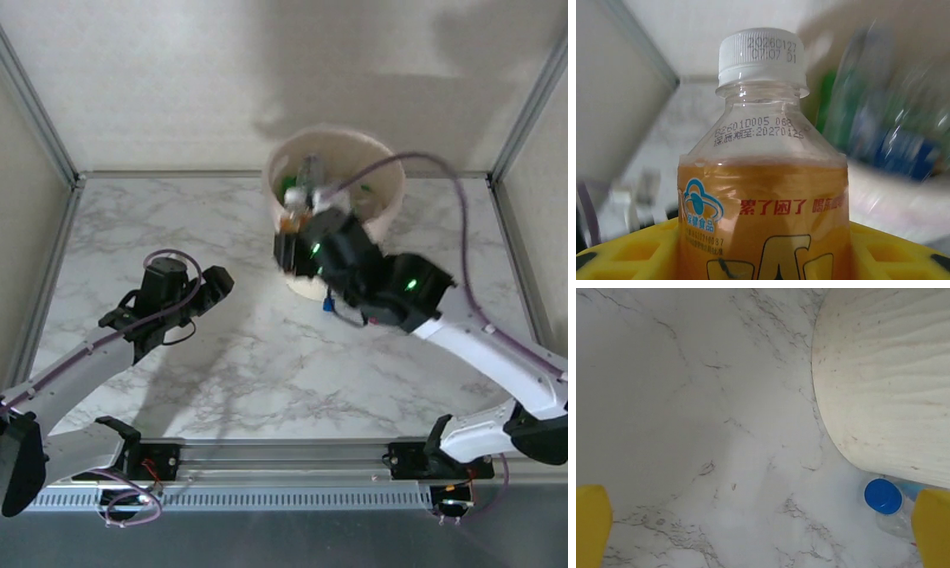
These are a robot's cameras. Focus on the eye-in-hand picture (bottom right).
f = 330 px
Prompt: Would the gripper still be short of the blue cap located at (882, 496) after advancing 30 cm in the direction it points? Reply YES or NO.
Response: NO

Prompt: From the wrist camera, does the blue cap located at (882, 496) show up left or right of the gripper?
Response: right

